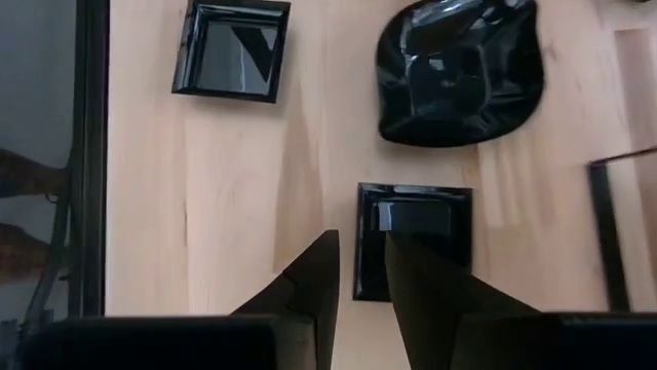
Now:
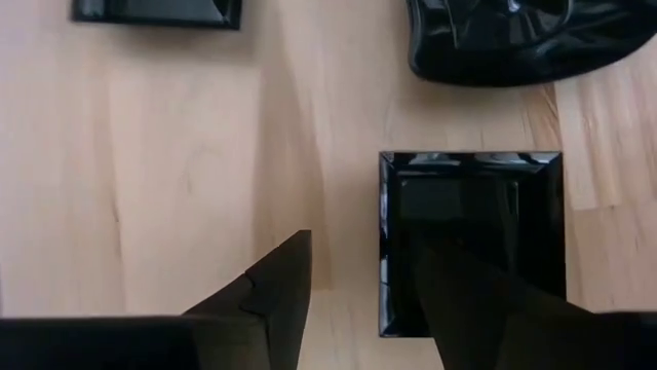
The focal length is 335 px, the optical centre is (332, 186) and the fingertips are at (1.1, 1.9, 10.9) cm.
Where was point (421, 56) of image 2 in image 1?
[386, 127]
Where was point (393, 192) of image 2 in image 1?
[366, 209]
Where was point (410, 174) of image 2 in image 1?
[377, 198]
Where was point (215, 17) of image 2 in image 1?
[259, 92]
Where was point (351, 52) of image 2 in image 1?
[345, 117]
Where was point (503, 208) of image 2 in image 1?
[441, 223]
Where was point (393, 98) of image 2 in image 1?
[373, 147]
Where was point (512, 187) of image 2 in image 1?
[447, 209]
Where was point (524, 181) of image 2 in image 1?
[454, 206]
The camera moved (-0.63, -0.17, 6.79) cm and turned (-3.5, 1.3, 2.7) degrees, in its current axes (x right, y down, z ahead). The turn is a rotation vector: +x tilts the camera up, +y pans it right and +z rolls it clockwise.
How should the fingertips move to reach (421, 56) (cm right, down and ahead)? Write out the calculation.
Match in image 1: (386, 127)
Lens distortion: small
With the camera's turn undone = (386, 127) rotated by (3.5, -1.3, -2.7) degrees = (376, 104)
Parallax in y = 104 - 56 = 48 px
Pixels from centre = 104 - 186 = -82 px
Depth = (focal length · move down - pixels from centre · move ahead) / parallax = (335 · (-0.17) - (-82) · 6.79) / 48 = (-56.95 - (-556.78)) / 48 = 499.83 / 48 = 10.4 cm
Right of the camera = (x - centre x) · depth / focal length = (421 - 332) · 10.4 / 335 = 2.8 cm
Down from the camera = (y - centre y) · depth / focal length = (56 - 186) · 10.4 / 335 = -4.0 cm
Offset = (right, down, depth) - fingertips = (2.8, -4.0, 10.4) - (1.1, 1.9, 10.9) = (1.7, -5.9, -0.5) cm
Between the fingers? no
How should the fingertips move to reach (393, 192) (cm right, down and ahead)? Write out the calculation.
Match in image 1: (366, 209)
Lens distortion: small
With the camera's turn undone = (366, 209) rotated by (3.5, -1.3, -2.7) degrees = (359, 187)
Parallax in x = 359 - 393 = -34 px
Pixels from centre = 359 - 332 = 27 px
Depth = (focal length · move right - pixels from centre · move ahead) / parallax = (335 · (-0.63) - 27 · 6.79) / (-34) = (-211.05 - 183.33) / (-34) = -394.38 / (-34) = 11.6 cm
Right of the camera = (x - centre x) · depth / focal length = (393 - 332) · 11.6 / 335 = 2.1 cm
Down from the camera = (y - centre y) · depth / focal length = (192 - 186) · 11.6 / 335 = 0.2 cm
Offset = (right, down, depth) - fingertips = (2.1, 0.2, 11.6) - (1.1, 1.9, 10.9) = (1.0, -1.7, 0.7) cm
Between the fingers? maybe
